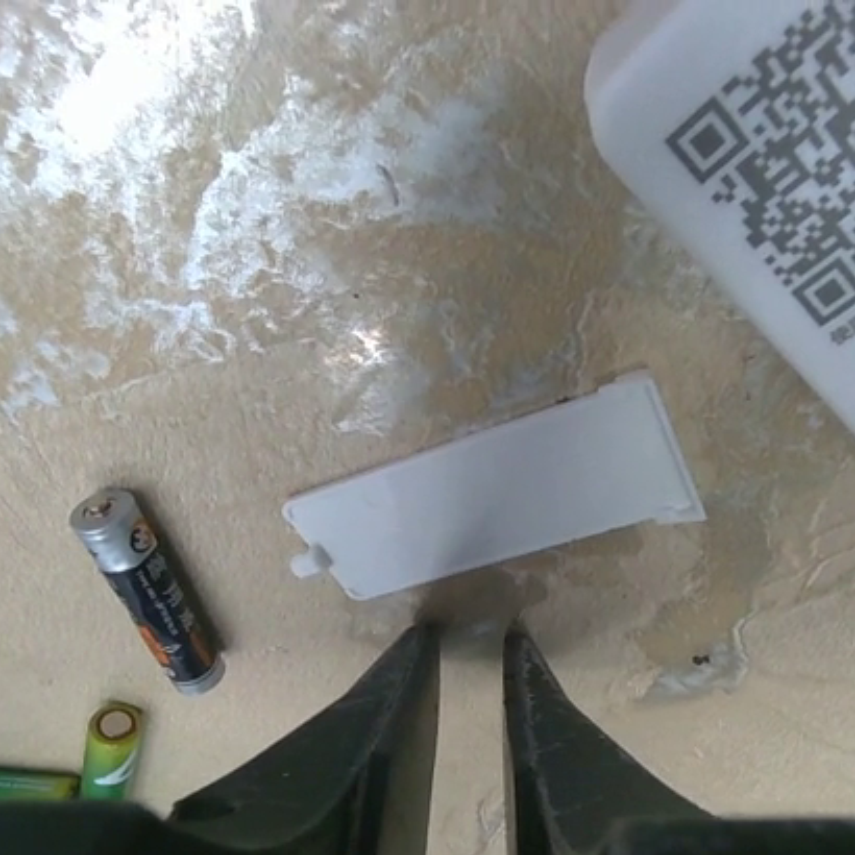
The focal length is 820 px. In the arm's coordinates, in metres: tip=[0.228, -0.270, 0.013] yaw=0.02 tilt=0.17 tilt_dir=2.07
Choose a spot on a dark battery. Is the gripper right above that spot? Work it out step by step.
Dark battery: pixel (109, 520)
Spot straight below the gripper: (469, 638)
Error right in the image: about -0.053 m
Error up in the image: about 0.032 m
Image right, in the arm's axes = (cos(yaw), sin(yaw)) = (cos(0.02), sin(0.02)) = (1.000, 0.020)
Image up, in the arm's axes = (-sin(yaw), cos(yaw)) = (-0.020, 1.000)
Move = error right * image right + error up * image up = -0.053 * (1.000, 0.020) + 0.032 * (-0.020, 1.000) = (-0.054, 0.031) m
Goal = tip + move = (0.228, -0.270) + (-0.054, 0.031) = (0.174, -0.239) m
Distance to move = sqrt((-0.054)^2 + 0.031^2) = 0.062 m
Lined up (within 0.02 m)? 0.062 >= 0.02, so no
